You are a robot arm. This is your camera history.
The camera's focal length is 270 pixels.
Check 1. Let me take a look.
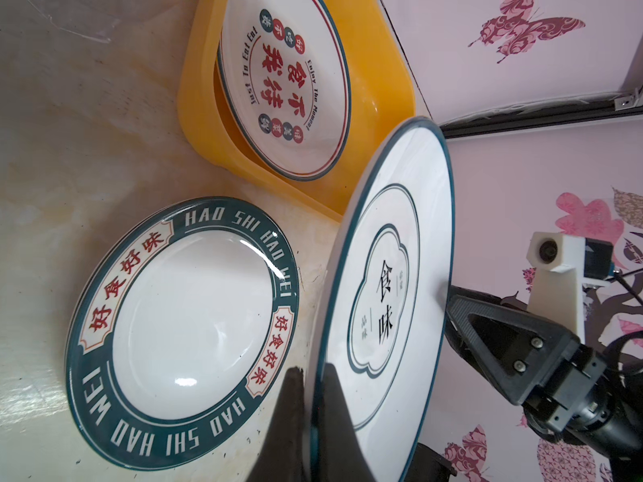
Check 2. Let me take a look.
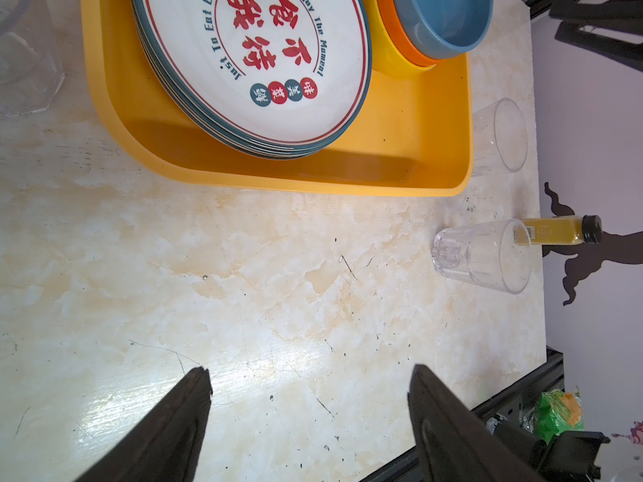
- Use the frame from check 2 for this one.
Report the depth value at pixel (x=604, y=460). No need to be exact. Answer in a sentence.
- The camera depth at pixel (x=604, y=460) is 34 cm.
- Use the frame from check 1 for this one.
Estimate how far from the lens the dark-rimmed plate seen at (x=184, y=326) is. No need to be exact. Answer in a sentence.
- The z-distance from the camera to the dark-rimmed plate seen at (x=184, y=326) is 22 cm.
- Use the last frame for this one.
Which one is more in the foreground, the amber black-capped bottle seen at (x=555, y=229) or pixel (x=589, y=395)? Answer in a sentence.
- For the amber black-capped bottle seen at (x=555, y=229) versus pixel (x=589, y=395), closer to the camera is the amber black-capped bottle seen at (x=555, y=229).
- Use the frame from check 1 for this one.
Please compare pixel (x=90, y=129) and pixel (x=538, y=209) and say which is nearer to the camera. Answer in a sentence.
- Of pixel (x=90, y=129) and pixel (x=538, y=209), the shallower in depth is pixel (x=90, y=129).
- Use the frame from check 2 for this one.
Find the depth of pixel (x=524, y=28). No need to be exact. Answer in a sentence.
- The camera sees pixel (x=524, y=28) at a depth of 57 cm.
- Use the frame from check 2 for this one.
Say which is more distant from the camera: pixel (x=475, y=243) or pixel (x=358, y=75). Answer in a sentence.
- Checking pixel (x=475, y=243) against pixel (x=358, y=75), the farther from the camera turns out to be pixel (x=475, y=243).
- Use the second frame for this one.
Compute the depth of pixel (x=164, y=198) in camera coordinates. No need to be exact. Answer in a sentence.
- The z-distance from the camera to pixel (x=164, y=198) is 21 cm.
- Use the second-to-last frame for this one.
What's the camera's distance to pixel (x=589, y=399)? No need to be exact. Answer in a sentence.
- Along the camera's viewing axis, pixel (x=589, y=399) is 23 cm out.
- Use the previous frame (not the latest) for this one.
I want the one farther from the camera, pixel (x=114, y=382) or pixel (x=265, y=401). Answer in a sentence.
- Out of pixel (x=114, y=382) and pixel (x=265, y=401), the one further from the camera is pixel (x=265, y=401).
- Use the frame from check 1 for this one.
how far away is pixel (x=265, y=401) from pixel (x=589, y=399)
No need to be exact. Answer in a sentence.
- Pixel (x=265, y=401) lies at a distance from pixel (x=589, y=399) of about 30 cm.
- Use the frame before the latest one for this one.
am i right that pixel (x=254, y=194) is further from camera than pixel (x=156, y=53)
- yep
